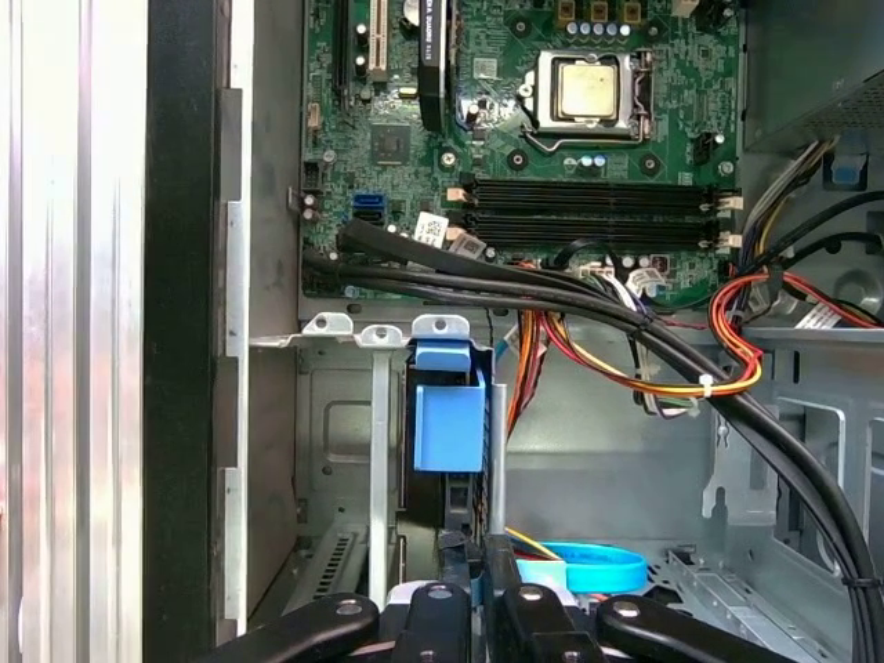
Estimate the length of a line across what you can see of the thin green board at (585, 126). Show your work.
Actual size ≈ 23.7 cm
Edges: (321, 126), (736, 126)
Apparent size = 736 − 321 = 415 px
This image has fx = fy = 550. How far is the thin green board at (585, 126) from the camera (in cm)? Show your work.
Distance from the camera = focal length × actual size ÷ apparent size = 550 × 23.7 ÷ 415 = 31.4 cm
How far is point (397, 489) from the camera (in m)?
0.173
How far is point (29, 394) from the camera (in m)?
0.322
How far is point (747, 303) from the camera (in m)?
0.298
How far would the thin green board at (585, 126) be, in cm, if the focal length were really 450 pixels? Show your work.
Distance from the camera = focal length × actual size ÷ apparent size = 450 × 23.7 ÷ 415 = 25.7 cm
